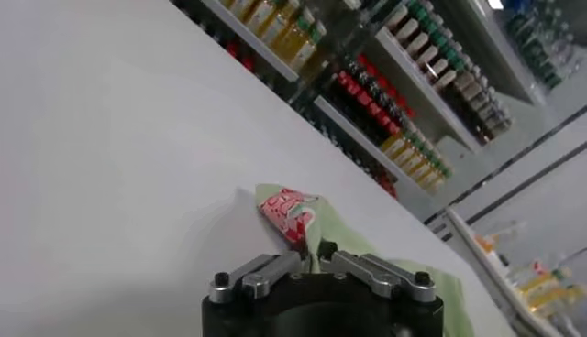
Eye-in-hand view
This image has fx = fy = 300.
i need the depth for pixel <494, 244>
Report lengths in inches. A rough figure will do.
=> The distance from the camera to pixel <494, 244> is 54 in.
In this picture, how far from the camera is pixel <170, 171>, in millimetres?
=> From where the picture was taken, pixel <170, 171> is about 235 mm away.
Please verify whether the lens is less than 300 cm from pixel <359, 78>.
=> Yep.
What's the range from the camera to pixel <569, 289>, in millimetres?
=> The z-distance from the camera to pixel <569, 289> is 1158 mm.
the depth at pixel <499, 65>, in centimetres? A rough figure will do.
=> Pixel <499, 65> has a depth from the camera of 146 cm.
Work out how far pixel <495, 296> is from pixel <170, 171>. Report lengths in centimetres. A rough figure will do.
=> Measured point to point, pixel <495, 296> and pixel <170, 171> are 129 cm apart.
